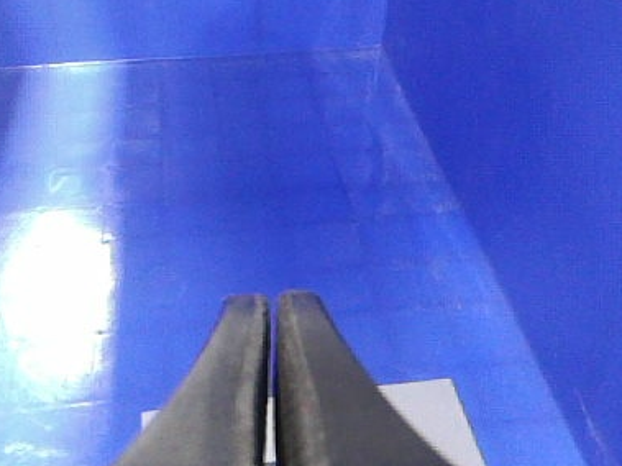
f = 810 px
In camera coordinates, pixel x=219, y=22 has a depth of 20.9 inches.
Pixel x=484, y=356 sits 13.9 inches from the camera.
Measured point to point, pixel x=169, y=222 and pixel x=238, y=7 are 7.2 inches apart.
